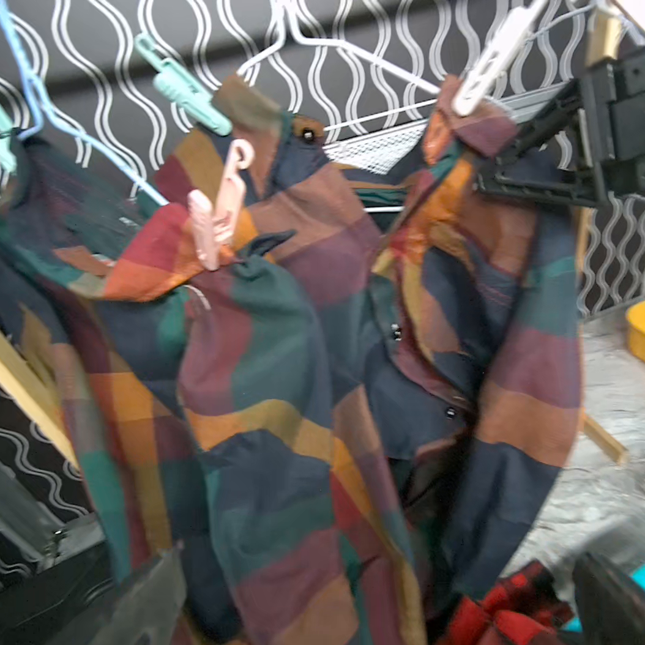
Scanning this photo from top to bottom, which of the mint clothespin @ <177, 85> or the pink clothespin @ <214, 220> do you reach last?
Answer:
The pink clothespin.
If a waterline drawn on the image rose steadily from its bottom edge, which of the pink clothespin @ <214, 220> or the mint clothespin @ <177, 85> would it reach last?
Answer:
The mint clothespin.
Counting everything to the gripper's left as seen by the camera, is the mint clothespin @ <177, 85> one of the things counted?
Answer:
Yes.
